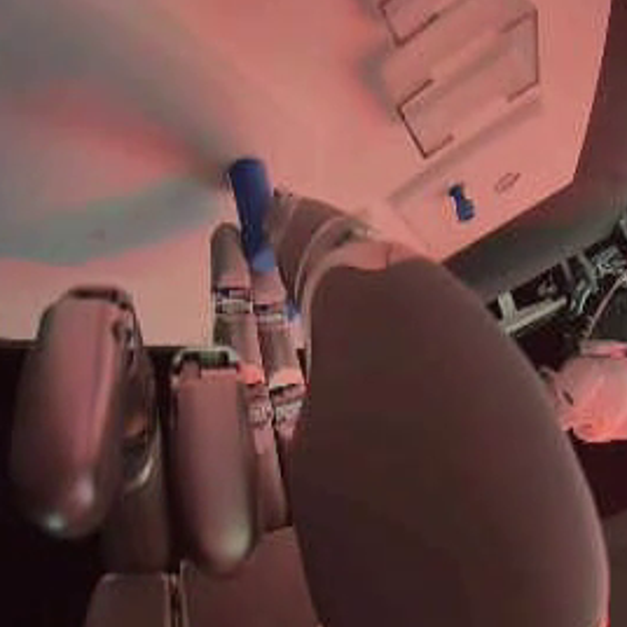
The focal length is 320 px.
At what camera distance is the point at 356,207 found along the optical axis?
196mm

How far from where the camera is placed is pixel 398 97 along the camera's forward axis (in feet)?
0.371

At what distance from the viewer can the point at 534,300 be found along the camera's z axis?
134.7cm

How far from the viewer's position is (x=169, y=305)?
222 millimetres

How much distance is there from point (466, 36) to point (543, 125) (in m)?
0.128

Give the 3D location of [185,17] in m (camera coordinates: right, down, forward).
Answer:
(-0.042, -0.076, 0.081)

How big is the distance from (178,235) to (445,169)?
16.3 cm

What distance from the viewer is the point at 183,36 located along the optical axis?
85mm

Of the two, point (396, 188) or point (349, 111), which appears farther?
point (396, 188)

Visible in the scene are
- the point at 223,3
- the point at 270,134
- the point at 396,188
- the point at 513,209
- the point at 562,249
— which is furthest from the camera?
the point at 562,249

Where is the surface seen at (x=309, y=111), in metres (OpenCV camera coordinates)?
(-0.002, -0.071, 0.129)

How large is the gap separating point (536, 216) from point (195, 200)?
354 mm

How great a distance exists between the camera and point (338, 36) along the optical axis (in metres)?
0.102

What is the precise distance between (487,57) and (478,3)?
0.025 m

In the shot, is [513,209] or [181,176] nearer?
[181,176]

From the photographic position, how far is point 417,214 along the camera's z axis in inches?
8.63

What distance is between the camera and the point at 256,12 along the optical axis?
0.087m
